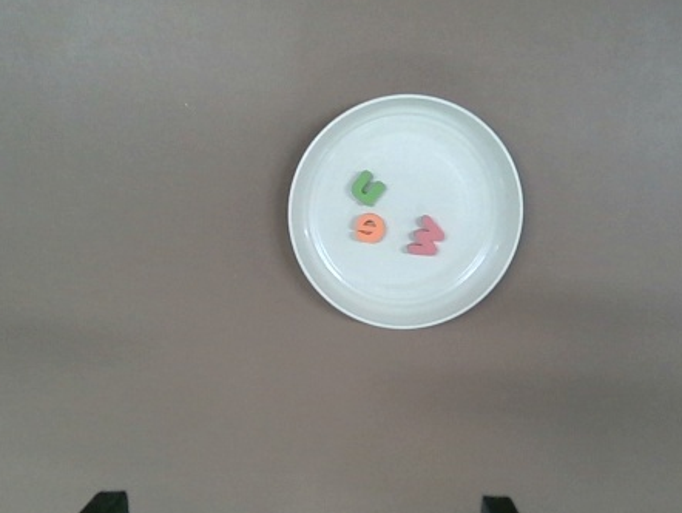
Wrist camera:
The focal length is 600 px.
Estimate the camera's range to the beige plate at pixel (469,167).
51.2 centimetres

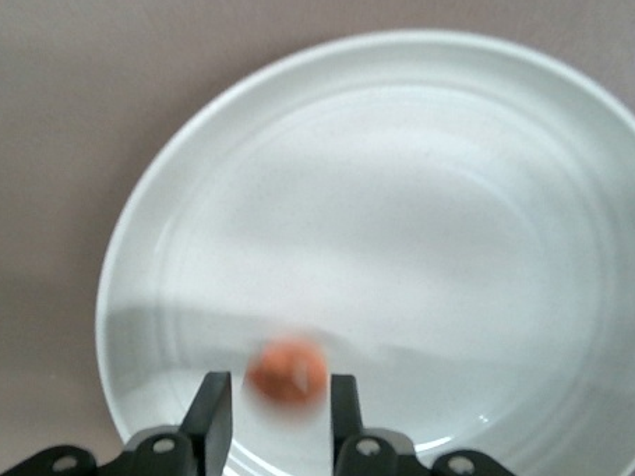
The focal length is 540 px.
Estimate the camera's range to the plate at pixel (454,224).
18.7 centimetres

